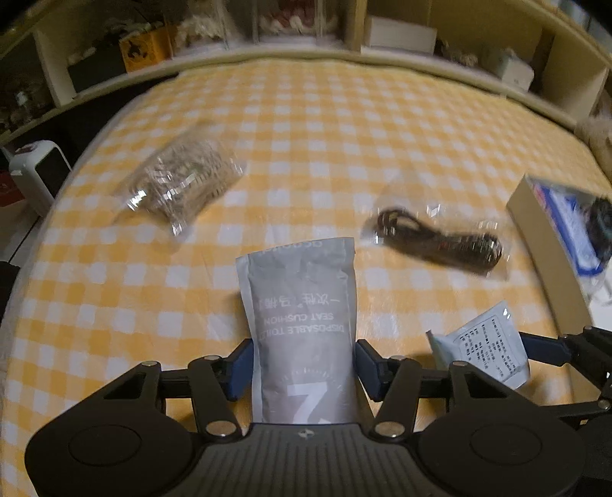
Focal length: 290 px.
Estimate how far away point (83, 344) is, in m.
0.170
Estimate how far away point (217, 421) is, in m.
0.063
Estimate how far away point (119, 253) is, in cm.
21.1
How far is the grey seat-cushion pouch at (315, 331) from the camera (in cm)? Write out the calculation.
True size ≈ 5.6 cm
Opposite edges: (251, 335), (356, 329)
Apparent size = √((356 - 251)² + (335 - 329)²) = 105 px
Distance from the camera = focal length × true size / apparent size = 290 × 5.6 / 105 = 15.5 cm
